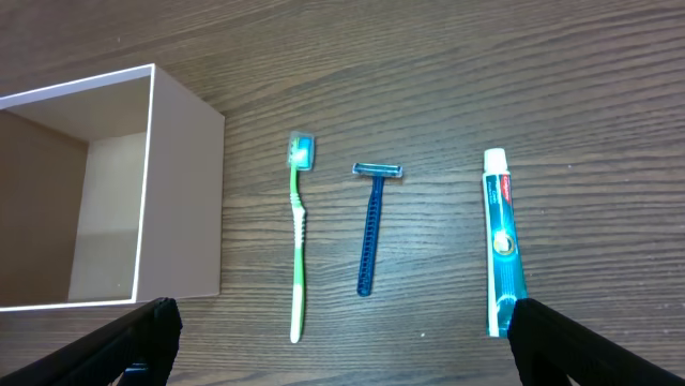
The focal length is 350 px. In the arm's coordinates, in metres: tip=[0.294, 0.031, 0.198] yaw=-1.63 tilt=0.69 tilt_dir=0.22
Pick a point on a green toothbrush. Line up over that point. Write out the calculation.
Green toothbrush: pixel (298, 241)
Spot straight below the gripper: (394, 288)
Error right in the image ≈ -0.085 m
Error up in the image ≈ 0.040 m
Image right, in the arm's axes = (cos(yaw), sin(yaw)) = (cos(-1.63), sin(-1.63)) = (-0.059, -0.998)
Image up, in the arm's axes = (-sin(yaw), cos(yaw)) = (0.998, -0.059)
Move = error right × image right + error up × image up = -0.085 × (-0.059, -0.998) + 0.040 × (0.998, -0.059) = (0.045, 0.082) m
New position = tip + move = (0.294, 0.031) + (0.045, 0.082) = (0.339, 0.113) m
Length of the move = √(0.045² + 0.082²) = 0.094 m
Already lined up (within 0.02 m)? 0.094 ≥ 0.02, so no
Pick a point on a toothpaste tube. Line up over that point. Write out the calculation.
Toothpaste tube: pixel (503, 247)
Spot straight below the gripper: (394, 288)
Error right in the image ≈ 0.084 m
Error up in the image ≈ 0.033 m
Image right, in the arm's axes = (cos(yaw), sin(yaw)) = (cos(-1.63), sin(-1.63)) = (-0.059, -0.998)
Image up, in the arm's axes = (-sin(yaw), cos(yaw)) = (0.998, -0.059)
Move = error right × image right + error up × image up = 0.084 × (-0.059, -0.998) + 0.033 × (0.998, -0.059) = (0.028, -0.086) m
New position = tip + move = (0.294, 0.031) + (0.028, -0.086) = (0.322, -0.055) m
Length of the move = √(0.028² + (-0.086)²) = 0.090 m
Already lined up (within 0.02 m)? 0.090 ≥ 0.02, so no
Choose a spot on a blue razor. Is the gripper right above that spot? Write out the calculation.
Blue razor: pixel (370, 232)
Spot straight below the gripper: (394, 288)
Error right in the image ≈ -0.019 m
Error up in the image ≈ 0.048 m
Image right, in the arm's axes = (cos(yaw), sin(yaw)) = (cos(-1.63), sin(-1.63)) = (-0.059, -0.998)
Image up, in the arm's axes = (-sin(yaw), cos(yaw)) = (0.998, -0.059)
Move = error right × image right + error up × image up = -0.019 × (-0.059, -0.998) + 0.048 × (0.998, -0.059) = (0.049, 0.016) m
New position = tip + move = (0.294, 0.031) + (0.049, 0.016) = (0.343, 0.047) m
Length of the move = √(0.049² + 0.016²) = 0.052 m
Lined up (within 0.02 m)? 0.052 ≥ 0.02, so no
